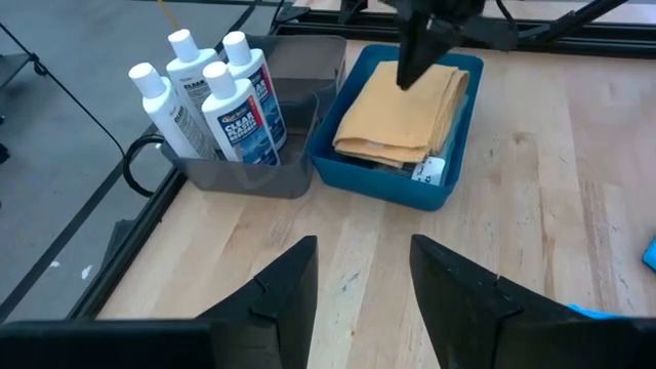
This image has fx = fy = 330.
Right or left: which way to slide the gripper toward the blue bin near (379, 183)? right
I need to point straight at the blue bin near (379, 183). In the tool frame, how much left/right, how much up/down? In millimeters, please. right 48 mm, down 78 mm
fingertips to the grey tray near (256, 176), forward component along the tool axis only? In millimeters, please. about 307 mm
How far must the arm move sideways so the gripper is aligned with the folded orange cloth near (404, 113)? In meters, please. right 0.09 m
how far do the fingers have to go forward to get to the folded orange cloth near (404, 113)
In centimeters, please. about 35 cm
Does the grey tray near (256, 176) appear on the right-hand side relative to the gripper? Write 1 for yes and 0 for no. 0
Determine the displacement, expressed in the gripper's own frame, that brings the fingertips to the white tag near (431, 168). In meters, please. right 0.11 m, down 0.06 m, forward 0.30 m
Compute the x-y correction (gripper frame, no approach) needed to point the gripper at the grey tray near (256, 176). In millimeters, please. left 106 mm, down 76 mm
